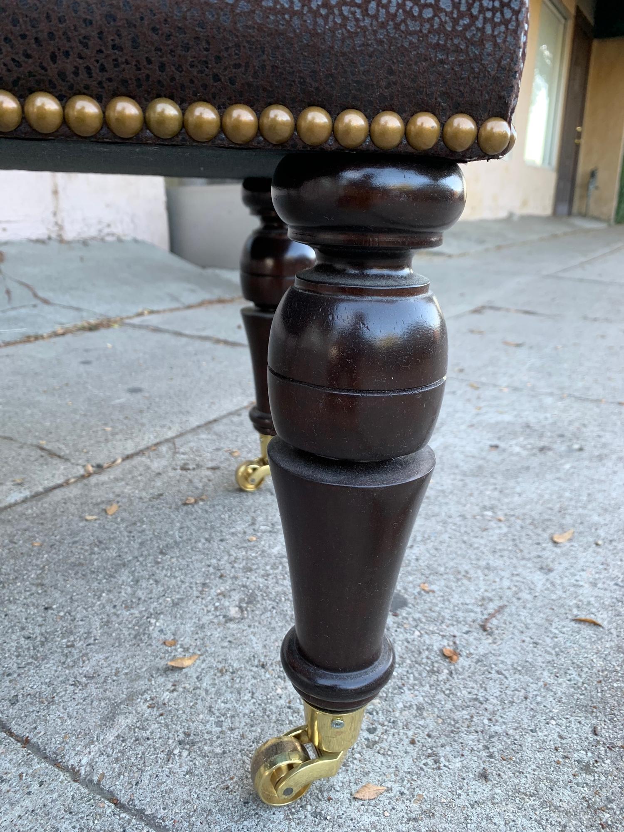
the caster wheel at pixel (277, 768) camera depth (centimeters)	49.5
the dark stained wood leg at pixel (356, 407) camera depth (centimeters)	44.2
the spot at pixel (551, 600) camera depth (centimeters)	63.3
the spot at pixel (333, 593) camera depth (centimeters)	47.2
